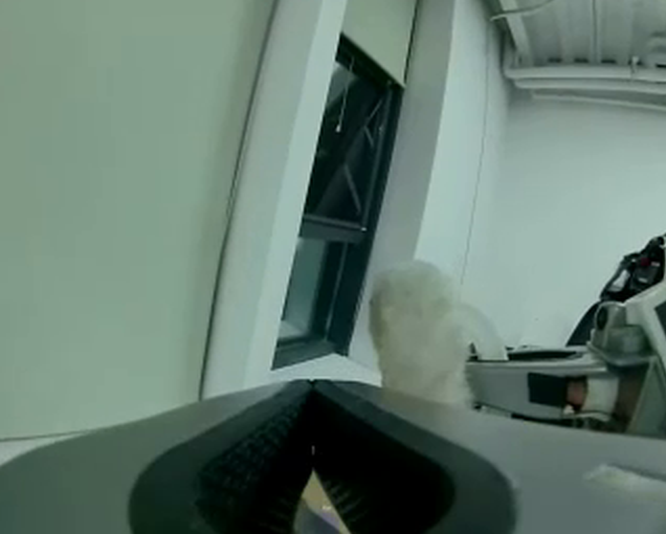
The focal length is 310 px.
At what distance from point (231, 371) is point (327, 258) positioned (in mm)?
907

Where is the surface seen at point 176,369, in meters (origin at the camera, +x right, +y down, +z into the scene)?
(-0.451, 0.309, 0.854)

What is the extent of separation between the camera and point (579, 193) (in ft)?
6.797

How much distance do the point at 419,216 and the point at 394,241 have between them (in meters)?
0.167

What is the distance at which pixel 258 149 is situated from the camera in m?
0.791

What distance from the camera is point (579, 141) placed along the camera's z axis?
6.652ft

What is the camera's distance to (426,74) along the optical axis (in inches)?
52.24

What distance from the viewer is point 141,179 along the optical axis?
646 mm

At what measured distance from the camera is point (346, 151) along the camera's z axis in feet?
5.003

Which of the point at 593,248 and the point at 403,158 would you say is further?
the point at 593,248

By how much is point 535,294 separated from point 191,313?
247.2cm

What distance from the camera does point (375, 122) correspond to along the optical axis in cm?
145.9

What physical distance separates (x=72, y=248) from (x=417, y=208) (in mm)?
1288

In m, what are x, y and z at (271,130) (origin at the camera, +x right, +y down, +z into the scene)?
(-0.160, -0.353, 0.762)

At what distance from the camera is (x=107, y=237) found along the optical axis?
624 mm

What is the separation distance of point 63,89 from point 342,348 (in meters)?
1.545

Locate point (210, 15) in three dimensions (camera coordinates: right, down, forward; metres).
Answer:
(-0.312, -0.641, 0.628)

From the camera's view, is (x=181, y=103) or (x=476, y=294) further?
(x=476, y=294)

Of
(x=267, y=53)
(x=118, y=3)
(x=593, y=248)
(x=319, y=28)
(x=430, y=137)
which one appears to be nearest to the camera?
(x=118, y=3)

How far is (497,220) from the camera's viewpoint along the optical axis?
8.012 feet

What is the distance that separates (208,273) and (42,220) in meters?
0.444

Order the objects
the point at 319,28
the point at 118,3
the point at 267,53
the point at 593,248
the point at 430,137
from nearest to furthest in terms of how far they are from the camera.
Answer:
1. the point at 118,3
2. the point at 319,28
3. the point at 267,53
4. the point at 430,137
5. the point at 593,248

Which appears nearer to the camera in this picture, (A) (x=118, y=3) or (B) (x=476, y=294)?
(A) (x=118, y=3)
